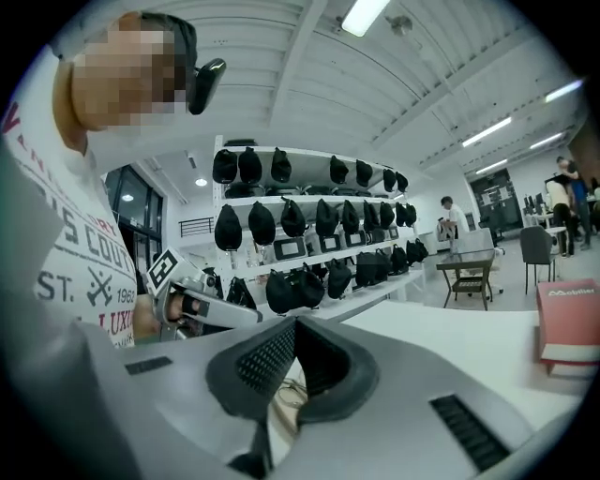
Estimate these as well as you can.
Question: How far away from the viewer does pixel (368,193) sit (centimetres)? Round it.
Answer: 147 cm, roughly.

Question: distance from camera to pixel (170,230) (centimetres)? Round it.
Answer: The camera is 458 cm from pixel (170,230).

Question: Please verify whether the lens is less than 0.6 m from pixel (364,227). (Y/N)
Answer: N

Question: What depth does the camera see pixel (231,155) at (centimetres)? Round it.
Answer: The depth is 73 cm.

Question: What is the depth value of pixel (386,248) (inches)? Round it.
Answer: Maybe 47 in.

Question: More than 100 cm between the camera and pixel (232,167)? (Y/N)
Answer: N

